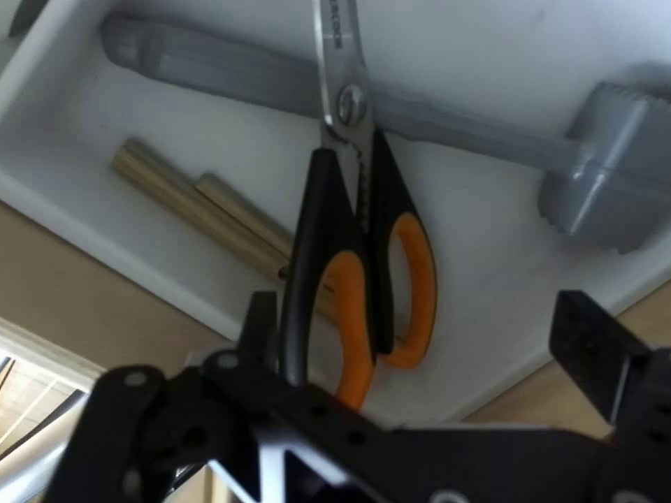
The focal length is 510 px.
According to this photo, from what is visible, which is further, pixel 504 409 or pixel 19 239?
pixel 504 409

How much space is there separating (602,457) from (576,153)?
0.480ft

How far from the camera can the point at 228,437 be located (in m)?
0.115

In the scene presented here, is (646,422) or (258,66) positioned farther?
(258,66)

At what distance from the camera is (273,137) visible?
20.1 cm

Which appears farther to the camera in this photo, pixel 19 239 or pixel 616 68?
pixel 616 68

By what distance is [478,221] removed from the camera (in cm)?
23.3

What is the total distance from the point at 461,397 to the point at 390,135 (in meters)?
0.131

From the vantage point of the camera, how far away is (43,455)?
0.279 metres

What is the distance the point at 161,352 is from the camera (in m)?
0.169

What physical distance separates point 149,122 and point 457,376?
182 mm

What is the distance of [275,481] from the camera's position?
99 millimetres

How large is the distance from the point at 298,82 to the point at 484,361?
6.22 inches

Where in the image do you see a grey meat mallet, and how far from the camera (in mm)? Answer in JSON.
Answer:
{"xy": [633, 161], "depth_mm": 191}

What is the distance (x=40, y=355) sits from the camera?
139 mm

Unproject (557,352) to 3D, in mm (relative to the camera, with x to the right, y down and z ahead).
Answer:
(67, 31, 159)

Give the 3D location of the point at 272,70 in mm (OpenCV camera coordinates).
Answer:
(-22, -61, 173)

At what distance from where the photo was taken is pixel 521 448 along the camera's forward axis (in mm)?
91
